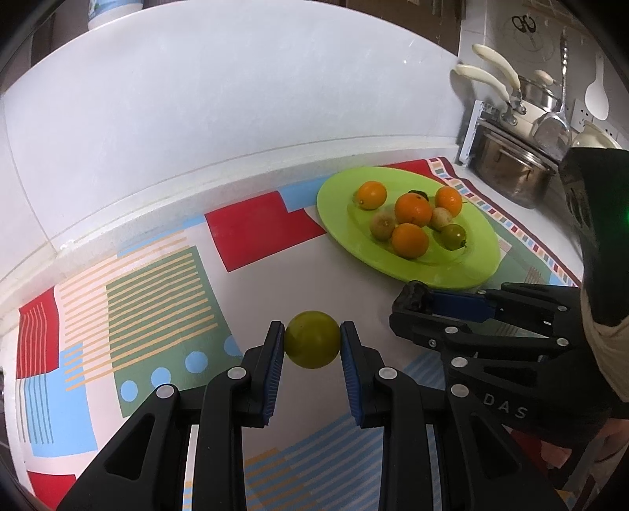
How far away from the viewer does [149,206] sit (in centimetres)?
19.6

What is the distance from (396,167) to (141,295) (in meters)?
0.366

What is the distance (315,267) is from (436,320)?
0.372 feet

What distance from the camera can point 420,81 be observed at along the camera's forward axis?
0.266 m

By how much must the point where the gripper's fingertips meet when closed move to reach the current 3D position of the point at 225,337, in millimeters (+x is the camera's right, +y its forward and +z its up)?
(-60, 27, -15)

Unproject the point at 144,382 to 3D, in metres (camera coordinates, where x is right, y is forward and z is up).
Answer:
(-0.118, 0.125, -0.081)

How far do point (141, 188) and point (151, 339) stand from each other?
0.145m

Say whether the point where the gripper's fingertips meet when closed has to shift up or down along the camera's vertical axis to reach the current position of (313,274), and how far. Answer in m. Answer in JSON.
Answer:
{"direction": "up", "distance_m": 0.028}

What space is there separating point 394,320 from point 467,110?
527mm

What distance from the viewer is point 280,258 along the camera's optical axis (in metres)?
0.212

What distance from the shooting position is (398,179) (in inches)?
11.98

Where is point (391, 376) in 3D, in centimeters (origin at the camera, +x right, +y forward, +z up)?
(2.8, 7.5, -3.8)

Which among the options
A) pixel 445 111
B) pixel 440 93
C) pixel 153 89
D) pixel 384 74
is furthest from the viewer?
pixel 445 111

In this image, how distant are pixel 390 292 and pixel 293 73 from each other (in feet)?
0.771

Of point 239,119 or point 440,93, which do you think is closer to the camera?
point 239,119

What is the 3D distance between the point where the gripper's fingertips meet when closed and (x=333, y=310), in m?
0.050

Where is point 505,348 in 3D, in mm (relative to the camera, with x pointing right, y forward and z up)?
(84, 75, -36)

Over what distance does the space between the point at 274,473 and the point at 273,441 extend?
2.1 cm

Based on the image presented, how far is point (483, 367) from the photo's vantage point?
7.2 cm

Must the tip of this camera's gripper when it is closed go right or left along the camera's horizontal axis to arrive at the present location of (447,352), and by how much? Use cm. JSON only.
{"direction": "right", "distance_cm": 6.2}

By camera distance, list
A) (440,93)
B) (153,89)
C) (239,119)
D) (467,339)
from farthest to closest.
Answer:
(440,93) → (239,119) → (153,89) → (467,339)

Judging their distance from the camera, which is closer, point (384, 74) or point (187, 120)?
point (187, 120)

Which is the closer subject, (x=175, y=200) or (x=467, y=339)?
(x=467, y=339)

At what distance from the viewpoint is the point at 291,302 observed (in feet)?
0.593

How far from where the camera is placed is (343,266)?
20.9 cm

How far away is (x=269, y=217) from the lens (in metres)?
0.241

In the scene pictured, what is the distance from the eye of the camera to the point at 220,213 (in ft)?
0.757
